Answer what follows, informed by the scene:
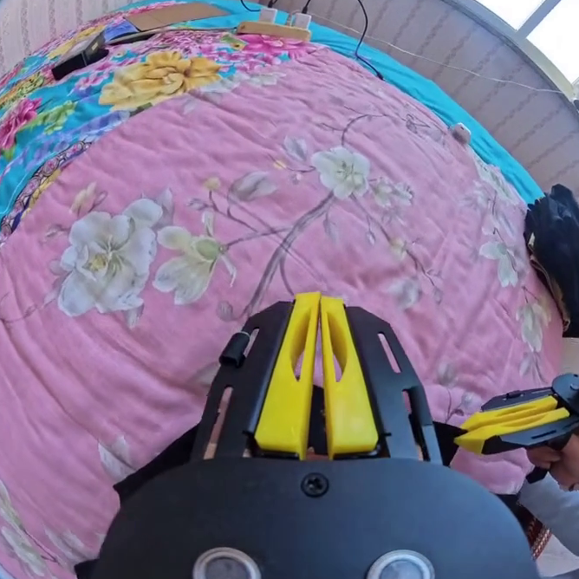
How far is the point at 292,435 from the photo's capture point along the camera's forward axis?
61 mm

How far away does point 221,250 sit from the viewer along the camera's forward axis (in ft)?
0.702

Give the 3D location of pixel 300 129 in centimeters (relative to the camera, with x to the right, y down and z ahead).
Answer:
(0.8, -21.5, 29.0)

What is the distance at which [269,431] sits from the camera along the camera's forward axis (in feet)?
0.206

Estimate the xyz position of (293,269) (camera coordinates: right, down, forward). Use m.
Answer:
(0.003, -0.018, 0.224)

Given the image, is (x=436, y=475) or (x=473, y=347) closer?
(x=436, y=475)

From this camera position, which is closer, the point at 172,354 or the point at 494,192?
the point at 172,354

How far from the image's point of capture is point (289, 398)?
0.072m

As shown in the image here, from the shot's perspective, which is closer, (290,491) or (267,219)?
(290,491)

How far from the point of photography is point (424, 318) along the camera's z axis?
0.241m

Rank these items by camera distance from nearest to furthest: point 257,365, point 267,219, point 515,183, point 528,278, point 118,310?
1. point 257,365
2. point 118,310
3. point 267,219
4. point 528,278
5. point 515,183

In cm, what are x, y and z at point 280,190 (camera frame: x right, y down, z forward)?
(-1.2, -10.5, 24.8)

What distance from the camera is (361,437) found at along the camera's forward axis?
58mm

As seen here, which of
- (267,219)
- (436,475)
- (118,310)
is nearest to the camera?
(436,475)

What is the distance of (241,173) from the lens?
0.246 m

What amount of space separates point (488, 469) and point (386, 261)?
0.307m

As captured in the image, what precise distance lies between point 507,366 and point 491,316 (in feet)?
0.255

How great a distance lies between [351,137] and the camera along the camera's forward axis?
308mm

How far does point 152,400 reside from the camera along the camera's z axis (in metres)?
0.168

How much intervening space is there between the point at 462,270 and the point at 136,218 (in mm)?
388

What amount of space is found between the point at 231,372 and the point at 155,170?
0.250m

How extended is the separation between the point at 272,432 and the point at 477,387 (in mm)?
290

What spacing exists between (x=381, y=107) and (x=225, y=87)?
0.926ft
